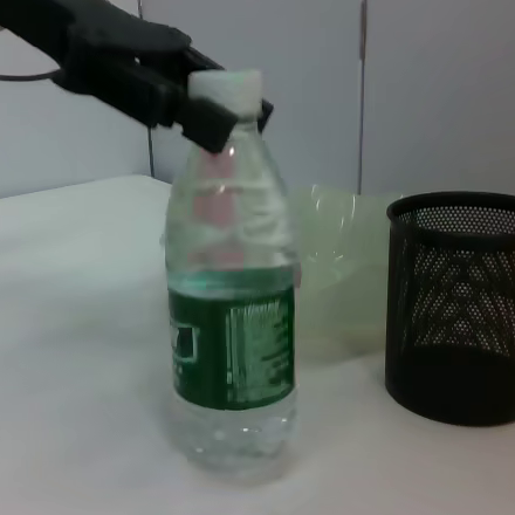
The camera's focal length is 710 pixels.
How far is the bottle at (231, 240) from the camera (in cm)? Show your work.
True span: about 18.9 cm
Endpoints: (227, 71), (237, 475)
Span in pixels = sqrt((237 - 227)^2 + (475 - 71)^2) = 404 px
Depth = focal length * true span / span in pixels = 710 * 18.9 / 404 = 33.2 cm
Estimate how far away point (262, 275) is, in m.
0.307
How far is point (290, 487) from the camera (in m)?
0.328
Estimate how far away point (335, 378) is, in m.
0.419
